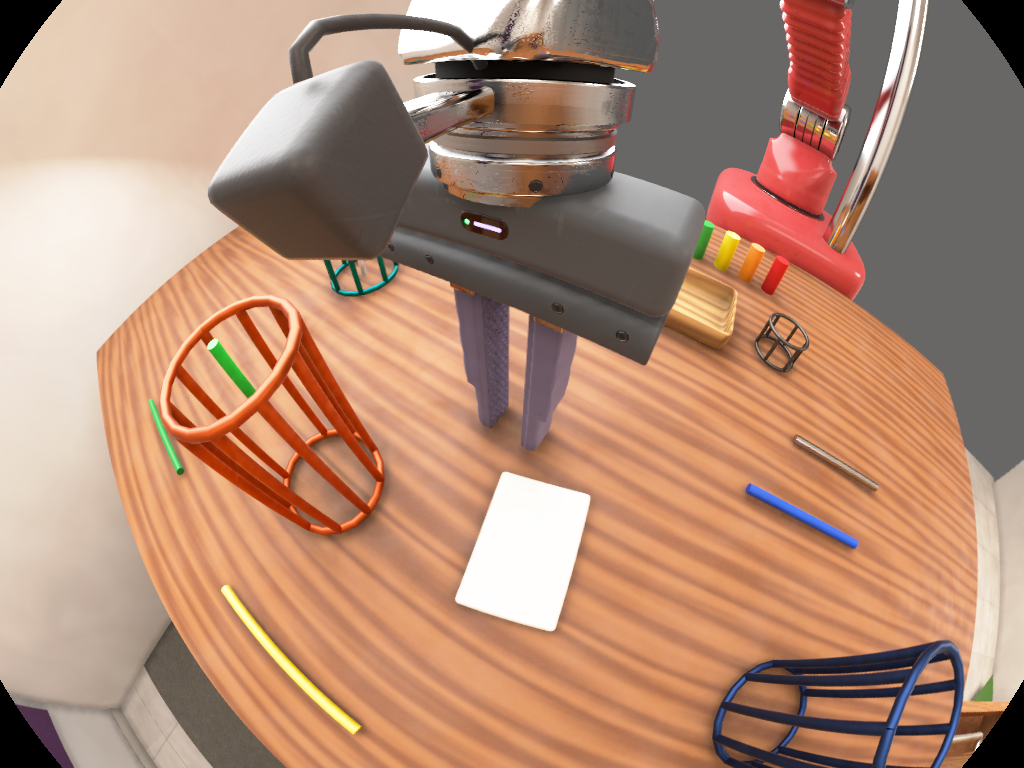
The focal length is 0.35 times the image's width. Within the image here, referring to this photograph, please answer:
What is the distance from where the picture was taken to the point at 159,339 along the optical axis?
313 millimetres

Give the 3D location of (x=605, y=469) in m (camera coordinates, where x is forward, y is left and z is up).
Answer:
(0.232, -0.064, -0.058)

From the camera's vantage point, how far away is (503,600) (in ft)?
0.576

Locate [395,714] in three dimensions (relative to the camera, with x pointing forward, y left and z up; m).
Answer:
(0.133, 0.066, -0.188)

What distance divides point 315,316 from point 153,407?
219 mm

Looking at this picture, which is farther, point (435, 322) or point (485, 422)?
point (435, 322)

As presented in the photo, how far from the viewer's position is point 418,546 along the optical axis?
19.9 centimetres

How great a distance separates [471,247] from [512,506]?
0.505 ft

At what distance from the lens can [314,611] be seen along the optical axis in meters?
0.167

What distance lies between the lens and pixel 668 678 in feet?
0.477

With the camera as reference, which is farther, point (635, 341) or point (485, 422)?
point (485, 422)

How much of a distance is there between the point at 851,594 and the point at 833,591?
0.025 meters

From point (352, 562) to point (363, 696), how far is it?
0.287ft

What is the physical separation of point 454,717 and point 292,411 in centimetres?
25.1

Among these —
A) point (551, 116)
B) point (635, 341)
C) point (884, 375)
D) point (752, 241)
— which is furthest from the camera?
point (752, 241)

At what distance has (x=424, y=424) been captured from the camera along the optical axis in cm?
25.2

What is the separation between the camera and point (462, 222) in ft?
0.368

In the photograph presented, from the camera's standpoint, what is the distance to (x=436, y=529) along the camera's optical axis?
0.206 m

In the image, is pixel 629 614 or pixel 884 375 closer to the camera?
pixel 629 614

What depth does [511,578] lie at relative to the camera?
18.4 centimetres

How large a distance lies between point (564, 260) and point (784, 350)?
0.346 meters

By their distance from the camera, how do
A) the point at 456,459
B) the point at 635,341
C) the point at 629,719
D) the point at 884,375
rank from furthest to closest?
the point at 884,375 > the point at 456,459 > the point at 629,719 > the point at 635,341

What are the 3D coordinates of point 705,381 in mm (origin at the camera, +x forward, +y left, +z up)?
(279, -169, 2)
